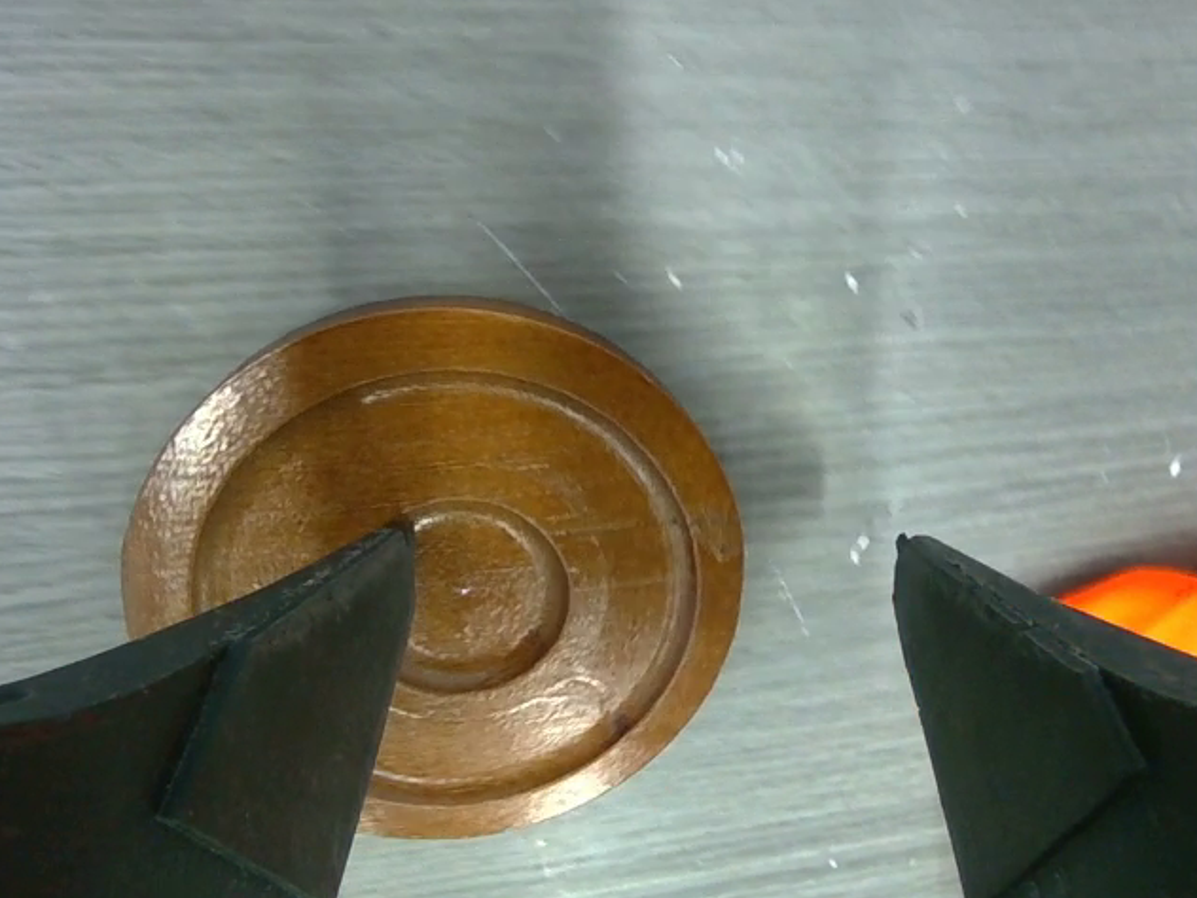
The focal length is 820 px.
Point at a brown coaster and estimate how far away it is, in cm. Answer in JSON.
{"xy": [444, 413], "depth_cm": 13.9}
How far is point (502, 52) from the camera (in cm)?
13.0
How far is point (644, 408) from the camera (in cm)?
14.4
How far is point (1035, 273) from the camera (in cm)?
16.4
